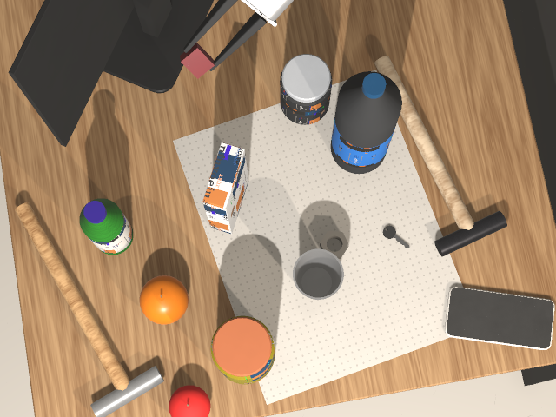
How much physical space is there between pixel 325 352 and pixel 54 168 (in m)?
0.508

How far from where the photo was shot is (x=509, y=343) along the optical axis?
1701 millimetres

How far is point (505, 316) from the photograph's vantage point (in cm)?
171.0

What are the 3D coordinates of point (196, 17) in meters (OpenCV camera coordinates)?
(-0.129, -0.304, 1.809)

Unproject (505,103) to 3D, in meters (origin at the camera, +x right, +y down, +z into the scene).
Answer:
(0.357, -0.165, 1.788)

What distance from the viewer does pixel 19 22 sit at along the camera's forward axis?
182.0 centimetres

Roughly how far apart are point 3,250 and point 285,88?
1256 mm

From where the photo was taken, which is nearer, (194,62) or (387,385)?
(194,62)

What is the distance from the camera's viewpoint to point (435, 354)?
1.707 metres

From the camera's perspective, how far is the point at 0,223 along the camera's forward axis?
2708mm

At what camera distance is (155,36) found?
1.801m

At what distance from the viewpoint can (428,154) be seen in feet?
5.727

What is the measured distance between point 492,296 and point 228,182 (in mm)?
452

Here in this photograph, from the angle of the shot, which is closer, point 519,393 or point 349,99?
point 349,99

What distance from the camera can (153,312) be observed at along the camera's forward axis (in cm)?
166.3

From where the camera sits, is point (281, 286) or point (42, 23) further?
point (281, 286)

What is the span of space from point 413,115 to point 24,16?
2.099ft
